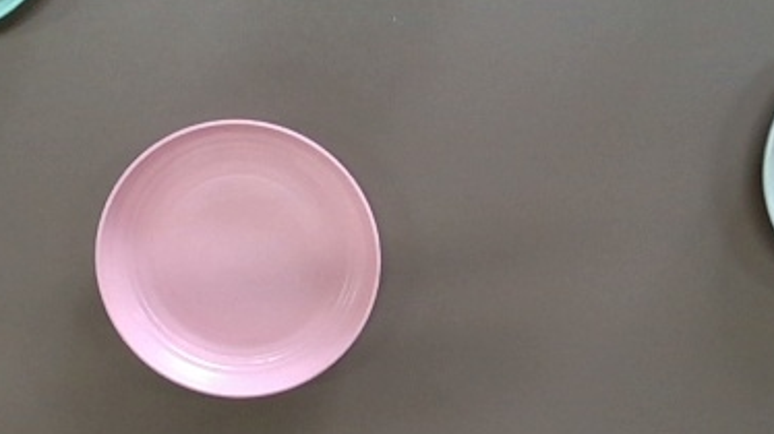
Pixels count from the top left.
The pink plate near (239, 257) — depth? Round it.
Estimated at 23 inches.
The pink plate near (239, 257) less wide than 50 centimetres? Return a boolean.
True
